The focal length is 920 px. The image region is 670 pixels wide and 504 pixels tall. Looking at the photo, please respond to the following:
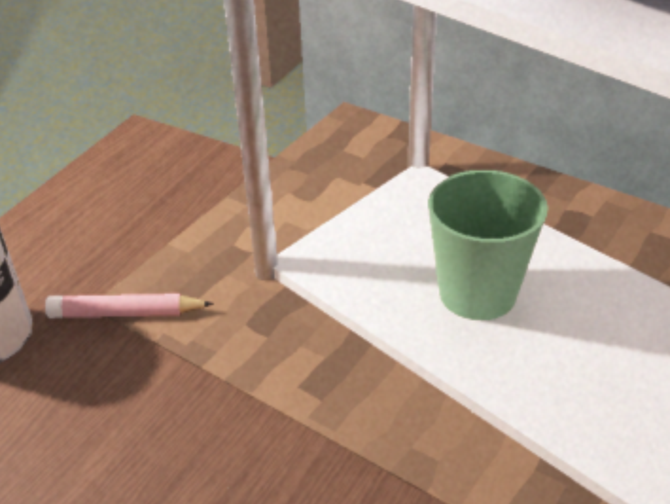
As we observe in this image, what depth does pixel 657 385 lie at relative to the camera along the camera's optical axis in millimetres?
631

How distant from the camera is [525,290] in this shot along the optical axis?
705 mm

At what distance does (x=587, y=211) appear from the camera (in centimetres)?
79.4

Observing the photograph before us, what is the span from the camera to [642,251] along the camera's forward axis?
2.470 feet

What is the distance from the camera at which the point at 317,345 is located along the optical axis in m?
0.682

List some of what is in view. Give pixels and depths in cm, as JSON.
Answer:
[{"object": "cup", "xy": [483, 264], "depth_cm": 63.5}, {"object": "marker", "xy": [122, 306], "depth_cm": 69.9}]

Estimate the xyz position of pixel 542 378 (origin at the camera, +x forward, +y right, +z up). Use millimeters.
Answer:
(638, 142, -87)

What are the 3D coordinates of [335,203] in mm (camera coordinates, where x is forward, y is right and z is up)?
(813, 0, 42)

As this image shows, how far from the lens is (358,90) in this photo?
1.230m

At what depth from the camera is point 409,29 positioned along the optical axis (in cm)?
113.5

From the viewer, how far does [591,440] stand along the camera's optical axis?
0.597 meters

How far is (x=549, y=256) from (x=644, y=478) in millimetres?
210
